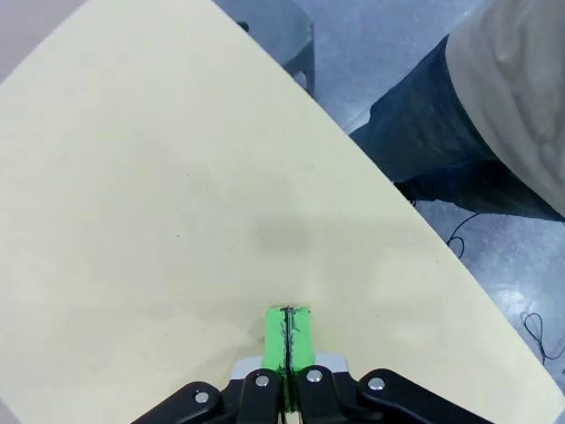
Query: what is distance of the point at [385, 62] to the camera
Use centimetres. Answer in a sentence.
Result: The point at [385, 62] is at a depth of 110.7 cm.
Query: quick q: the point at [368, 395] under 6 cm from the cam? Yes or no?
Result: No.
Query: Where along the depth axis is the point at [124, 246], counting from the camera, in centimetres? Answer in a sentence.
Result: The estimated depth of the point at [124, 246] from the camera is 14.6 cm.
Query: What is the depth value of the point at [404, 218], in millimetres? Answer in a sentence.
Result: The point at [404, 218] sits 149 mm from the camera.
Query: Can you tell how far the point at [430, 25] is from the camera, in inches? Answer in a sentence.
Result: The point at [430, 25] lies at roughly 43.3 in from the camera.
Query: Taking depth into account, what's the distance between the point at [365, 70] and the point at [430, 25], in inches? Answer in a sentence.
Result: The point at [365, 70] and the point at [430, 25] sit about 10.7 in from each other.
